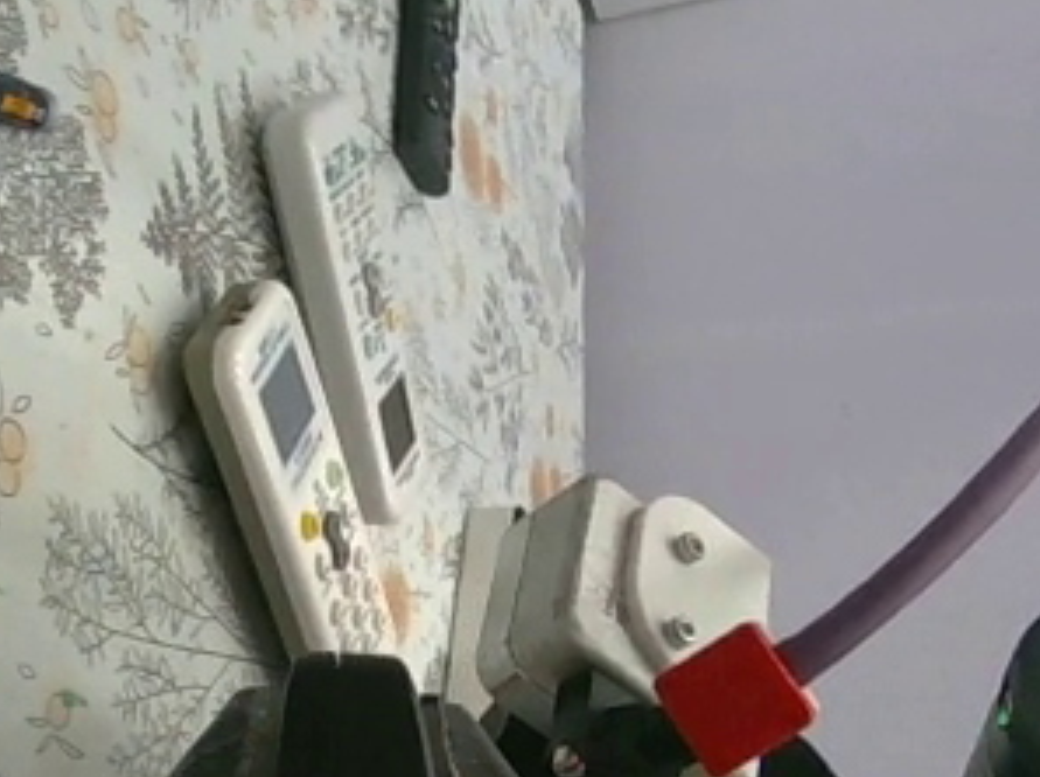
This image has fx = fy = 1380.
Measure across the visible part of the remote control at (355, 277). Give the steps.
Actual size ≈ 12.7 cm
Edge pixels: (311, 100), (409, 490)
Size in the image = √((409 - 311)² + (490 - 100)²) = 402 px
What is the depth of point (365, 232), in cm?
42.7
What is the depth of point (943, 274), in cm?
83.6
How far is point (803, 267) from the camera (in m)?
0.868
